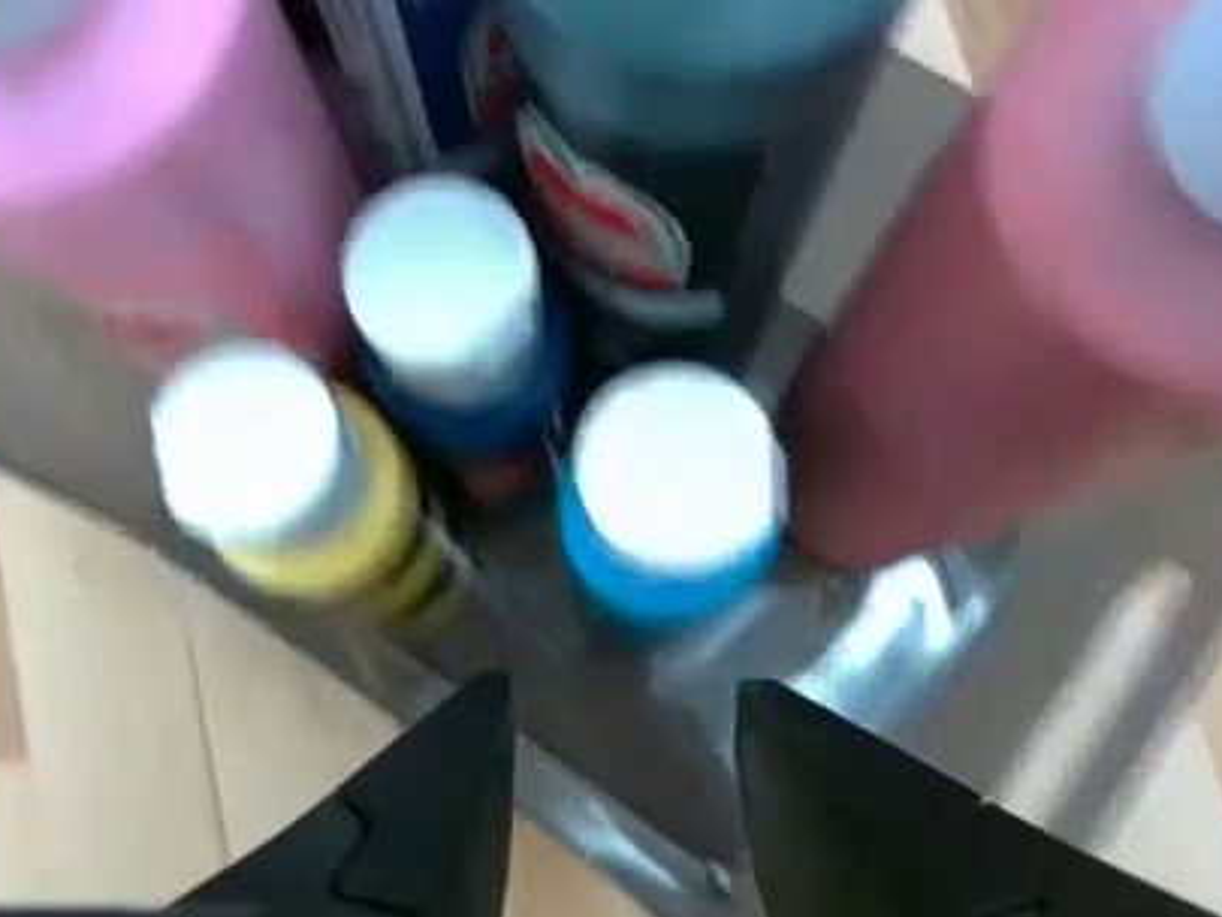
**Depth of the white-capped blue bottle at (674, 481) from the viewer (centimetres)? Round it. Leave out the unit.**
13

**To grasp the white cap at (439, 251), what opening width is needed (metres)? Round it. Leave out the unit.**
0.03

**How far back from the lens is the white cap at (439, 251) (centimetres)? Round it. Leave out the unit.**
14

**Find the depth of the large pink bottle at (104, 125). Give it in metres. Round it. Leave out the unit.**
0.10

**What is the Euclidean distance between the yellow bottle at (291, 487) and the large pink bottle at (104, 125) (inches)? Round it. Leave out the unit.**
2

